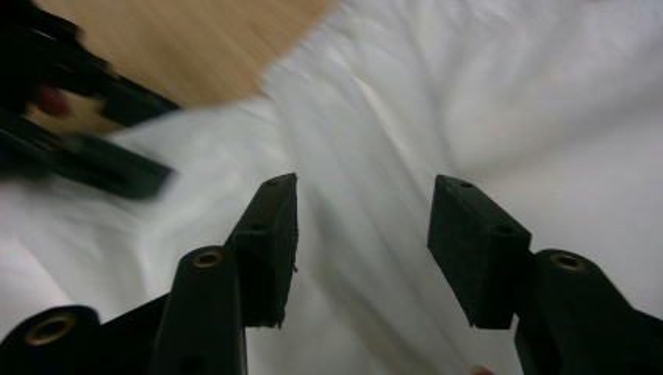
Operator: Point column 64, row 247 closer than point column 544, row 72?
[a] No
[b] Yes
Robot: [b] Yes
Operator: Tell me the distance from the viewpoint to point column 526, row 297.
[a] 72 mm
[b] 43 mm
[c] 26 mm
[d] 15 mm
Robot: [a] 72 mm
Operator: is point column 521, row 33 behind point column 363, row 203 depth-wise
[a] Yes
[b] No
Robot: [a] Yes
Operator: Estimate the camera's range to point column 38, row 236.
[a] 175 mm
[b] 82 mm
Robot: [a] 175 mm
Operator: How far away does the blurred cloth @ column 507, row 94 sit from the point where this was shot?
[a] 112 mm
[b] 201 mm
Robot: [b] 201 mm
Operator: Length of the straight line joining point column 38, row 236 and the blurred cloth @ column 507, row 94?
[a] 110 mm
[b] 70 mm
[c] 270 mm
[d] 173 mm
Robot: [c] 270 mm
